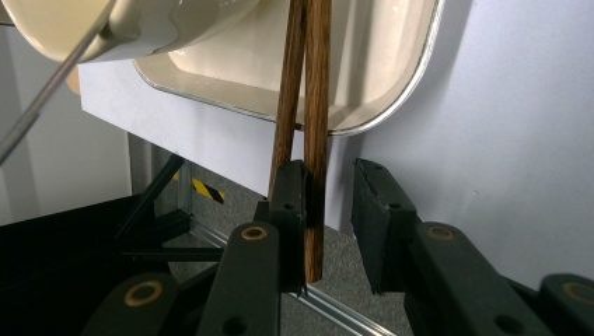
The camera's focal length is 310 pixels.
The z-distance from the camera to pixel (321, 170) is 3.6 inches.
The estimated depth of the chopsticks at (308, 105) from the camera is 3.4 inches.
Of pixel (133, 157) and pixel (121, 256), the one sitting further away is pixel (133, 157).
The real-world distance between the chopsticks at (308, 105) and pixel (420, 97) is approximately 1.5 inches.
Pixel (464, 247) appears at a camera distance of 2.4 inches.
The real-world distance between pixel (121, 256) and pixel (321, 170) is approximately 46.1 inches.
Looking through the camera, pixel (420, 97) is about 3.9 inches away.
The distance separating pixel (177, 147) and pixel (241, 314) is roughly 6.0 inches.
